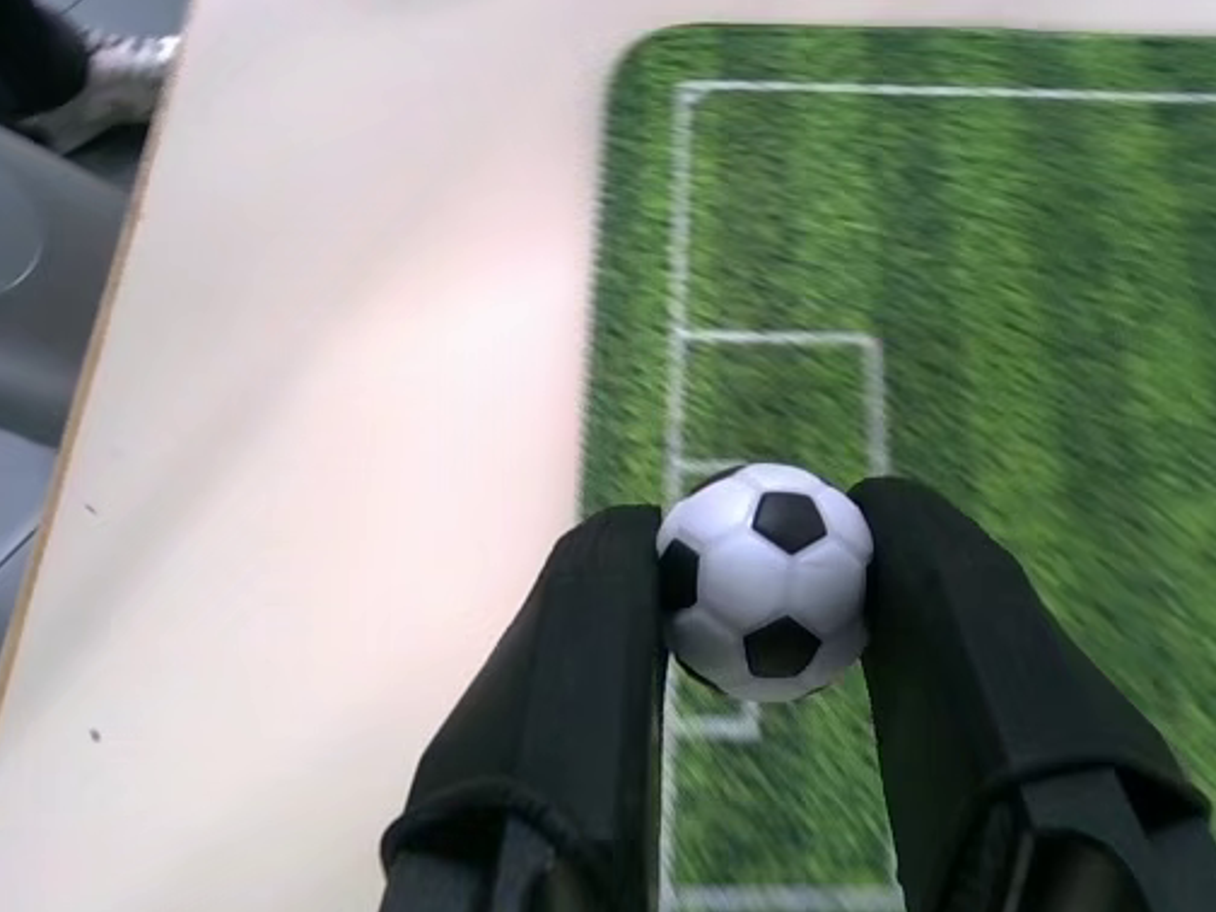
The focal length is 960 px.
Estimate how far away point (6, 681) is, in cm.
13.2
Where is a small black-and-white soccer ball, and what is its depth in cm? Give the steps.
Pixel: (770, 580)
Opposite edges: (764, 464), (764, 700)
Size in pixels = 700 − 464 = 236 px
Actual size ≈ 2.2 cm
Distance from the camera = focal length × actual size ÷ size in pixels = 960 × 2.2 ÷ 236 = 8.9 cm
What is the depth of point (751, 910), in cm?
12.2
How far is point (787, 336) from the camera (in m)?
0.15
